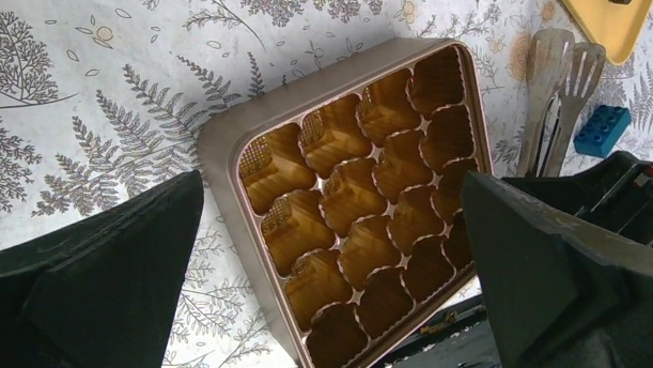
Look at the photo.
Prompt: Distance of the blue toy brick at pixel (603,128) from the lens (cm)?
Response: 50.3 cm, roughly.

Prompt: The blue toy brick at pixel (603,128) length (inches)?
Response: Around 2.6 in, longest side.

